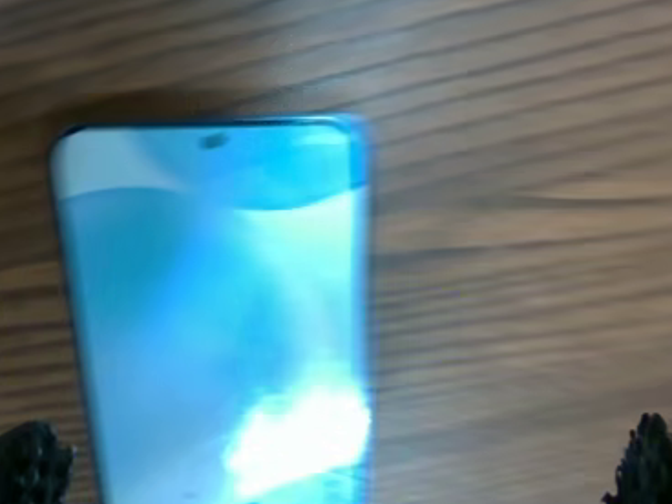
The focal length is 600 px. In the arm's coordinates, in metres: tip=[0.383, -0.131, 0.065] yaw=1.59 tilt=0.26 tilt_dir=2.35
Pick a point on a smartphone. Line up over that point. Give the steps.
Smartphone: pixel (210, 209)
Spot straight below the gripper: (302, 308)
Error right in the picture ≈ -0.022 m
Error up in the picture ≈ 0.027 m
Picture right, in the arm's axes = (cos(yaw), sin(yaw)) = (cos(1.59), sin(1.59)) = (-0.019, 1.000)
Picture up, in the arm's axes = (-sin(yaw), cos(yaw)) = (-1.000, -0.019)
Move = error right * picture right + error up * picture up = -0.022 * (-0.019, 1.000) + 0.027 * (-1.000, -0.019) = (-0.027, -0.023) m
New position = tip + move = (0.383, -0.131) + (-0.027, -0.023) = (0.356, -0.154) m
Length of the move = sqrt((-0.027)^2 + (-0.023)^2) = 0.035 m
Lined up already (within 0.02 m)? 0.035 >= 0.02, so no
